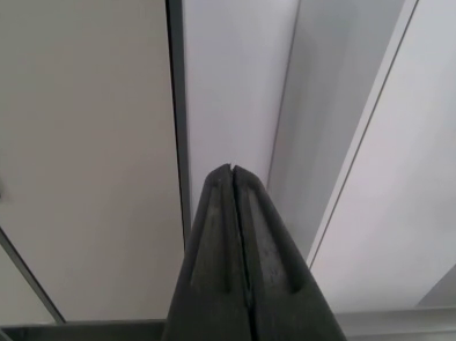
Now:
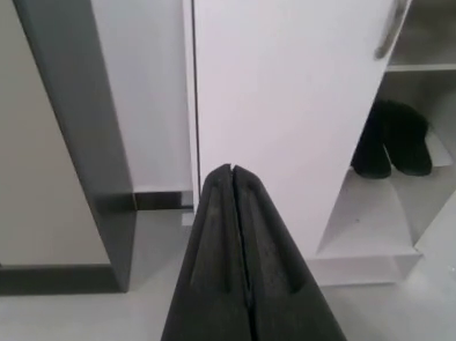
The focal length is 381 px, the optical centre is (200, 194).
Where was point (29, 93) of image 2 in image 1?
[162, 157]
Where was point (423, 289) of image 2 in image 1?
out of view
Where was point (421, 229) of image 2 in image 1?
out of view
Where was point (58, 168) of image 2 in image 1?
[167, 232]
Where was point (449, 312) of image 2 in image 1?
out of view
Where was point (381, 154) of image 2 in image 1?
out of view
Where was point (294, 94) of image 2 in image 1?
out of view
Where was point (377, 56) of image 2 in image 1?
out of view
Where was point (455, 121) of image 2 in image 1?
out of view
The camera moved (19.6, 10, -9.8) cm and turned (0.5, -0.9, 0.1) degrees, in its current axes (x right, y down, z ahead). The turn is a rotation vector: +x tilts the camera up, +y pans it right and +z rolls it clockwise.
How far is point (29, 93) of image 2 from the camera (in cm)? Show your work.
Same point in image 1: (162, 157)
Lens distortion: small
Without the rotation = (162, 157) rotated by (-0.5, 0.9, -0.1) degrees = (168, 160)
Parallax in x = 168 − 29 = 139 px
Pixels from centre = 168 − 200 = -32 px
Depth = (focal length × move right − pixels from centre × move ahead) / parallax = (381 × 19.6 − (-32) × (-9.8)) / 139 = (7467.6 − 313.6) / 139 = 7154 / 139 = 51.5 cm
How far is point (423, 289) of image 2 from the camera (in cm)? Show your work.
Same point in image 1: out of view, so can't triangulate
Depth by eye ≈ 98.6 cm
